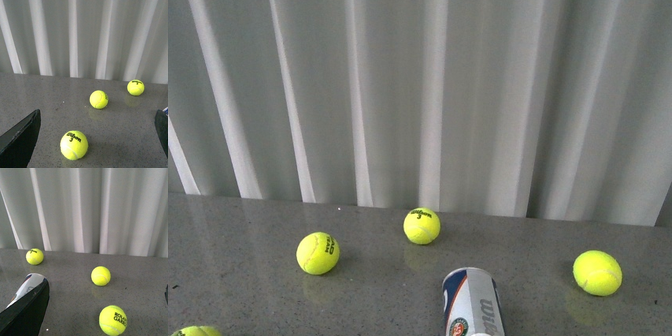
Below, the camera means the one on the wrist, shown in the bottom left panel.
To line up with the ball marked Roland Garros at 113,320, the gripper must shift right.
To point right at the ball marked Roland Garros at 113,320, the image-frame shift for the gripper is down.
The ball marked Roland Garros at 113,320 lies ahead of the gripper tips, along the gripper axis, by eleven centimetres.
